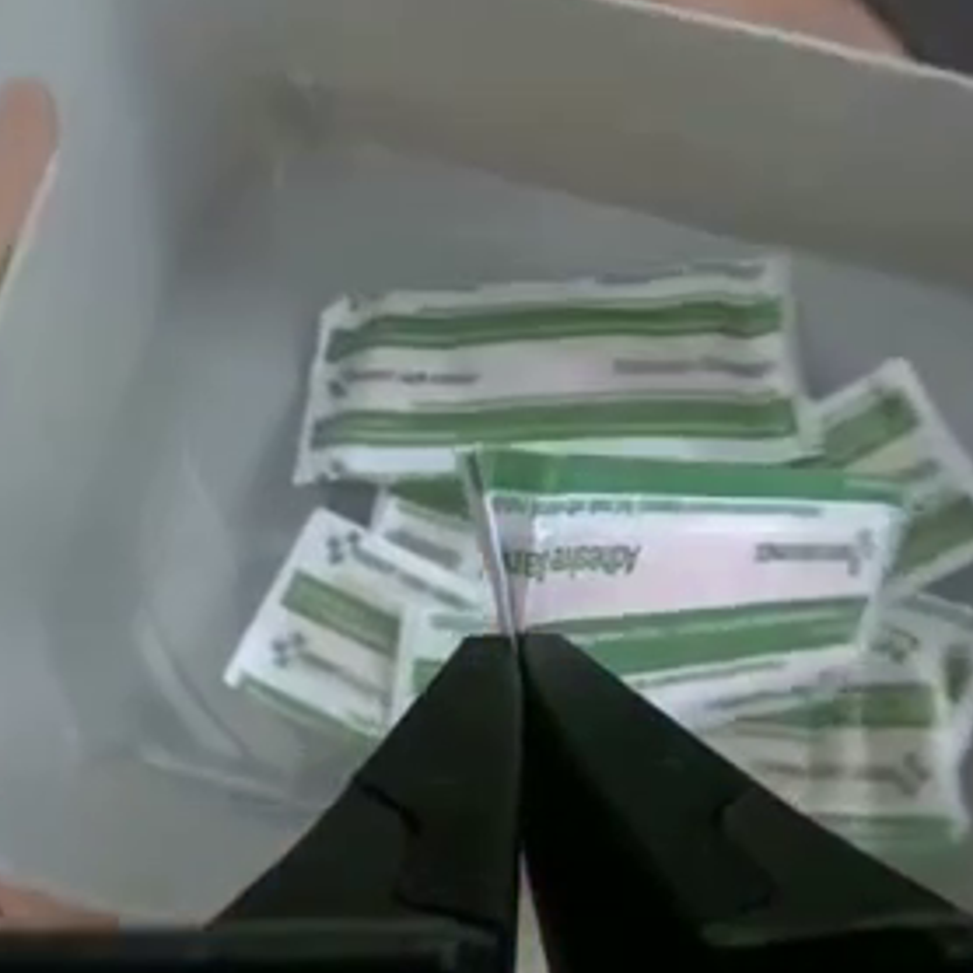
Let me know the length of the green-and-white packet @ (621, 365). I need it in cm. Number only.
8.5

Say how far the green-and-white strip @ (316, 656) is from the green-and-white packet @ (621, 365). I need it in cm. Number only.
7.2

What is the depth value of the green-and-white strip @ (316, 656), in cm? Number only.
18.6

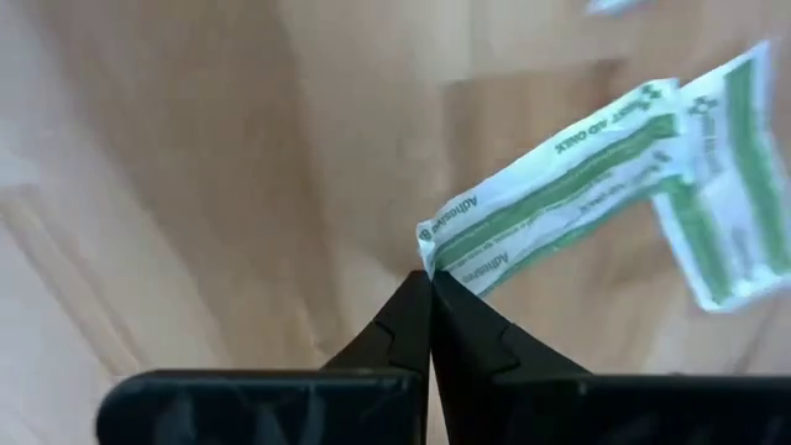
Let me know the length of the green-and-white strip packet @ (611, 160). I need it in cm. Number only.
7.7

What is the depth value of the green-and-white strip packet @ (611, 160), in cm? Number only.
10.4

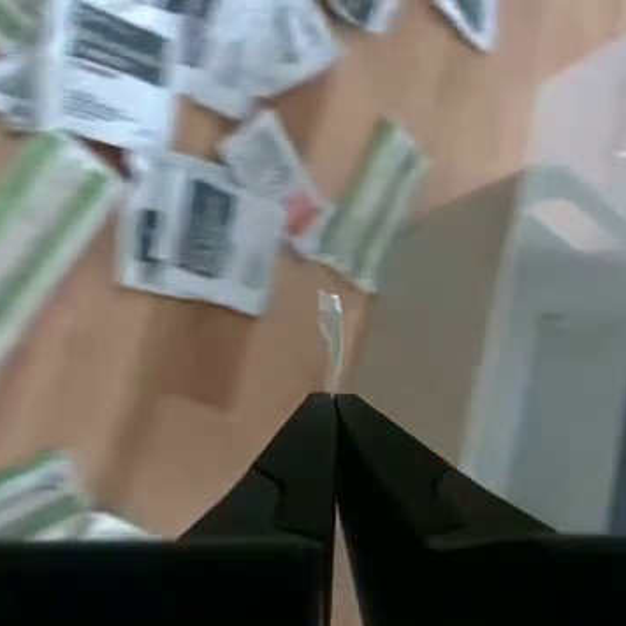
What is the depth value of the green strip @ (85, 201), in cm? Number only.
19.8

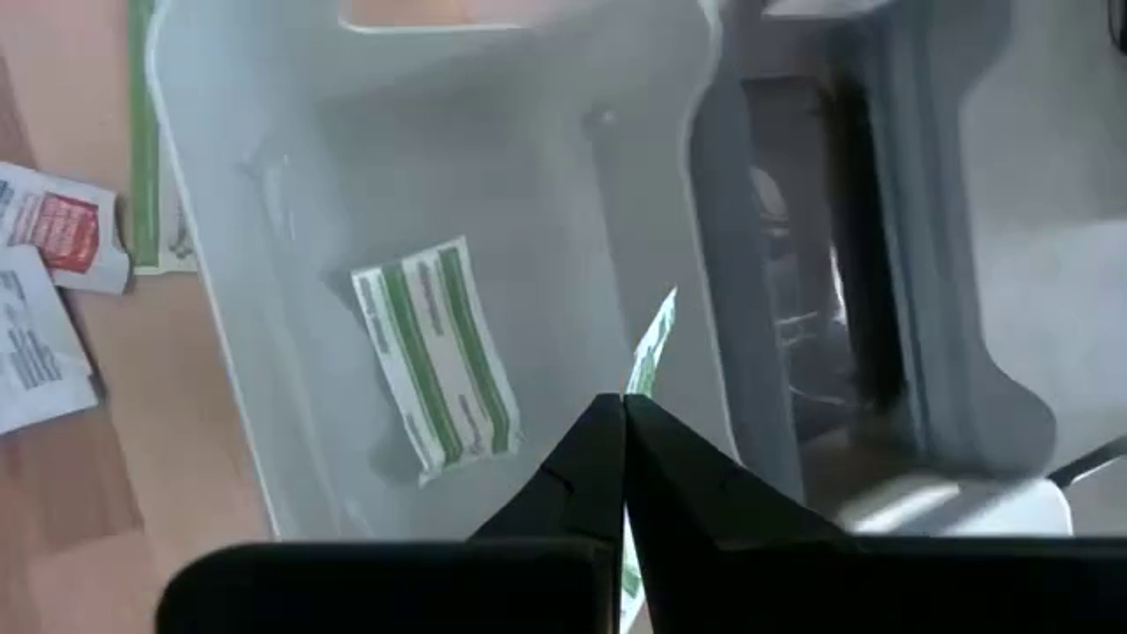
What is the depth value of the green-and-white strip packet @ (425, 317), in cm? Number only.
20.2

